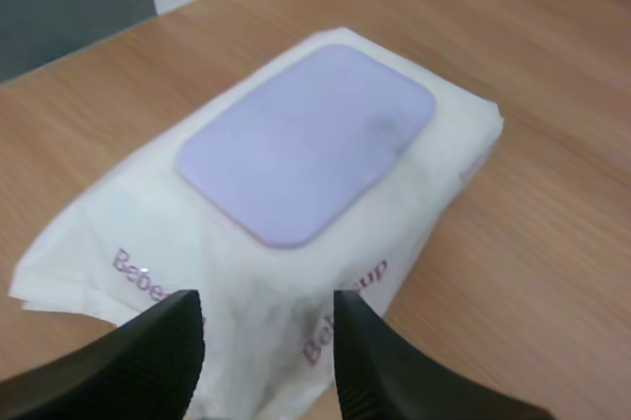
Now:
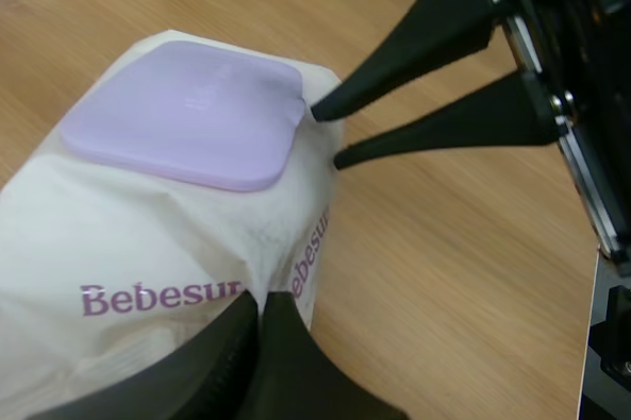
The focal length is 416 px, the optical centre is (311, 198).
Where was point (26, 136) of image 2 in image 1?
hidden
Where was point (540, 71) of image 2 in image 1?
out of view
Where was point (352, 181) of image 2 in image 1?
[487, 159]
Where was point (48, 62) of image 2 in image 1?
[206, 64]
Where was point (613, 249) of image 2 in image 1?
out of view
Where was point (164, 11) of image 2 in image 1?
[296, 4]
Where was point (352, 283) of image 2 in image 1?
[491, 261]
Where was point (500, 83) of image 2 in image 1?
moved
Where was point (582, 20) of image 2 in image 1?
out of view
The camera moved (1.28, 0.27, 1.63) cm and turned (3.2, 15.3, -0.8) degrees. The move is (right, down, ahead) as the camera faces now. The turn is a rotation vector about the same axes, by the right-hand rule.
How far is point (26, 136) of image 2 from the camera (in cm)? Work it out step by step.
In image 1: hidden, so can't triangulate
Estimated depth ≈ 21.8 cm
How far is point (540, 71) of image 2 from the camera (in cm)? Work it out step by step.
In image 1: out of view, so can't triangulate
Estimated depth ≈ 12.9 cm
